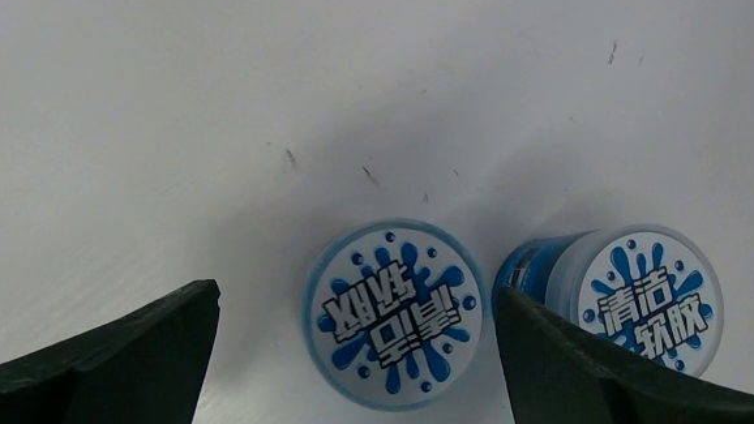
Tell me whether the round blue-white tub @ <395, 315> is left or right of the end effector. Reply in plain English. In the photo, the round blue-white tub @ <395, 315> is found to the right of the gripper.
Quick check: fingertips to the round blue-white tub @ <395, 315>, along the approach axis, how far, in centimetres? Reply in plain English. Only counting the approach direction, the round blue-white tub @ <395, 315> is forward of the fingertip plane by 0.6 centimetres.
